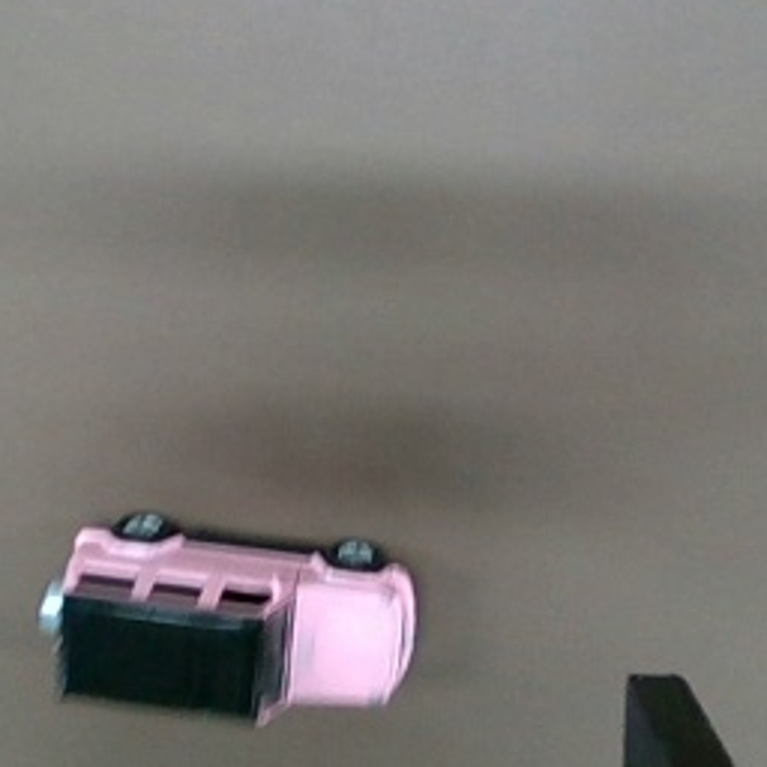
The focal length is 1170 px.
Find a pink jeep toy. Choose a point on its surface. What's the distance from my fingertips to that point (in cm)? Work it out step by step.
Where the fingertips would meet: pixel (286, 700), depth ~ 16.4 cm
Pink jeep toy: pixel (202, 621), depth ~ 39.3 cm
Ahead = object depth - fingertip depth = 39.3 - 16.4 = 22.9 cm
Right of the fingertips ~ -4.3 cm
Down from the fingertips ~ 6.0 cm
Straight-line distance = sqrt(ahead**2 + right**2 + down**2) = sqrt(22.9**2 + (-4.3)**2 + 6.0**2) = 24.1 cm
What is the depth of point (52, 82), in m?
0.403
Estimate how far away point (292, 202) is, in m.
0.407
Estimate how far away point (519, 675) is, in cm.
44.5
